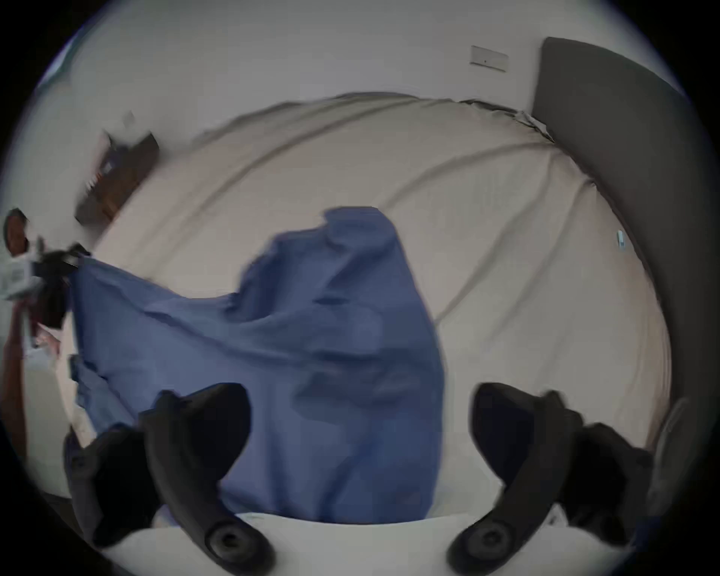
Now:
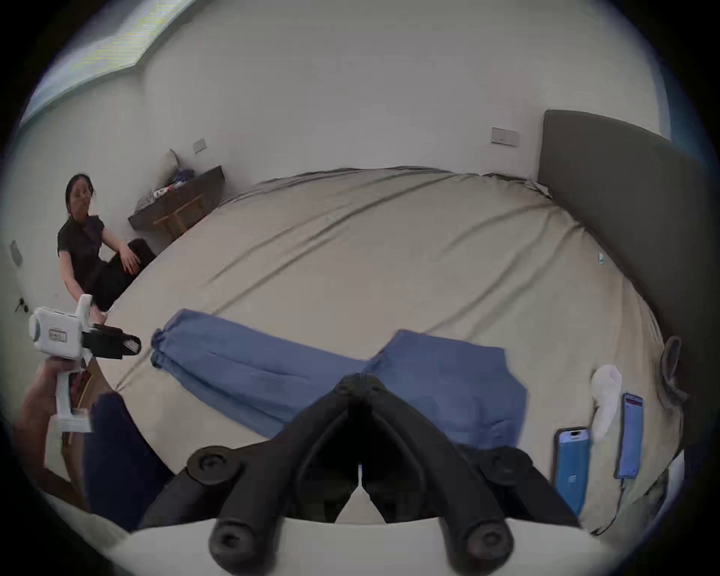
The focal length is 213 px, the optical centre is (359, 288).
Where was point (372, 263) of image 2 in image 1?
[242, 261]
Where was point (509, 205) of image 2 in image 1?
[494, 140]
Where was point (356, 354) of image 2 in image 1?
hidden
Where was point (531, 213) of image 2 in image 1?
[526, 154]
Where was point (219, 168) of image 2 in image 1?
[151, 136]
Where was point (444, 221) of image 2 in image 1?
[383, 163]
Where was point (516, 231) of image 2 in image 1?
[505, 180]
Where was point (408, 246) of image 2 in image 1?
[305, 219]
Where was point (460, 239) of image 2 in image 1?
[402, 197]
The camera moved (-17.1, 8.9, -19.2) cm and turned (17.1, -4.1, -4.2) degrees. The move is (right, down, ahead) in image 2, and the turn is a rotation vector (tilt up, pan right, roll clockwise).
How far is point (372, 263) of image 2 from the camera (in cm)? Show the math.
Same point in image 1: (242, 261)
Lens distortion: too large to triangulate
Depth ≈ 46.9 cm
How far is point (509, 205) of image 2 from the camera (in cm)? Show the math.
Same point in image 1: (494, 140)
Lens distortion: too large to triangulate
Depth ≈ 66.6 cm
